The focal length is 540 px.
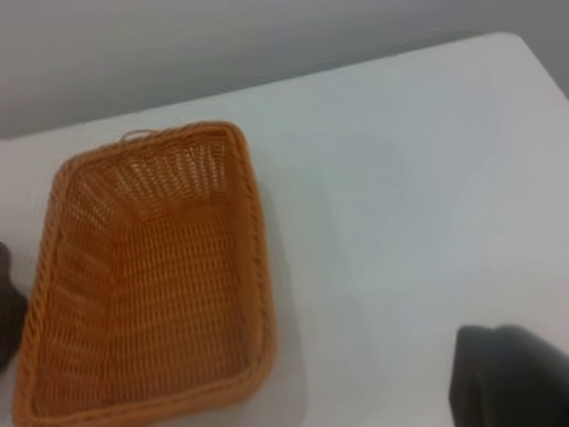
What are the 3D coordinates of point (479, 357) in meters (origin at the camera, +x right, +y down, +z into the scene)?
(0.039, 0.027, 0.107)

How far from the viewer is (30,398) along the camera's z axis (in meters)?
0.43

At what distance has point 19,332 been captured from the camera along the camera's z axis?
0.56m

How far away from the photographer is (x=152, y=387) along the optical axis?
1.652 ft

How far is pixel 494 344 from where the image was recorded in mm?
111

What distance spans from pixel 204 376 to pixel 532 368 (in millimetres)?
432

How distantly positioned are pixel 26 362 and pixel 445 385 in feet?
1.15

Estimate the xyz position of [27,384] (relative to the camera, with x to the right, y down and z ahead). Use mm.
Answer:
(-203, 134, 438)

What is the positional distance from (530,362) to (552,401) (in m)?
0.01

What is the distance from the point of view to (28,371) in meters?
0.45

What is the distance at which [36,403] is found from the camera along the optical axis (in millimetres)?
434

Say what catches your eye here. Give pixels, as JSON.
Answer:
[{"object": "brown basket", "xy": [151, 285]}]

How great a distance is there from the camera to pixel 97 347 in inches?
20.94

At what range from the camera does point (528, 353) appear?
108 mm
